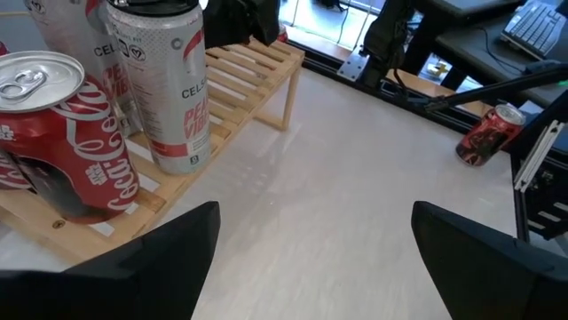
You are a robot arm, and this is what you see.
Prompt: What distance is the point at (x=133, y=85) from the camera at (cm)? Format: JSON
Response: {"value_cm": 20.2}

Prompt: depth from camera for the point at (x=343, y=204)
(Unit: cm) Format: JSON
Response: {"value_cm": 49.2}

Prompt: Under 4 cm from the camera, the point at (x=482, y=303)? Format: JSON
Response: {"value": false}

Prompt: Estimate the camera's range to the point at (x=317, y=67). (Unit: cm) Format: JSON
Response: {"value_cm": 72.7}

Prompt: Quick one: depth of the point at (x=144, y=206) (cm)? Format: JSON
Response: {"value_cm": 25.2}

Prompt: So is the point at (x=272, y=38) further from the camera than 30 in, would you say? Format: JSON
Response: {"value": false}

